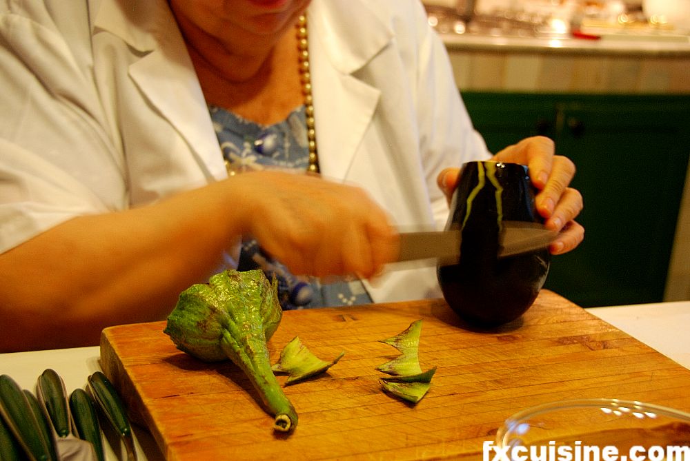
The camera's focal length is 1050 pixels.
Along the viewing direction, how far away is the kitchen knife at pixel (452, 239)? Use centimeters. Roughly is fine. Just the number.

75

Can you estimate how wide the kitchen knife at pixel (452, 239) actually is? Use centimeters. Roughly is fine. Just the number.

2

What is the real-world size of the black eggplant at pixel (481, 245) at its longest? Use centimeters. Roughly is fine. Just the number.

12

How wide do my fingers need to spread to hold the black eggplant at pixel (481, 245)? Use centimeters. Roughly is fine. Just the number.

8

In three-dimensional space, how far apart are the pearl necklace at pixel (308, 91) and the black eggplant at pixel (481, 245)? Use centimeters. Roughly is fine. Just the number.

32

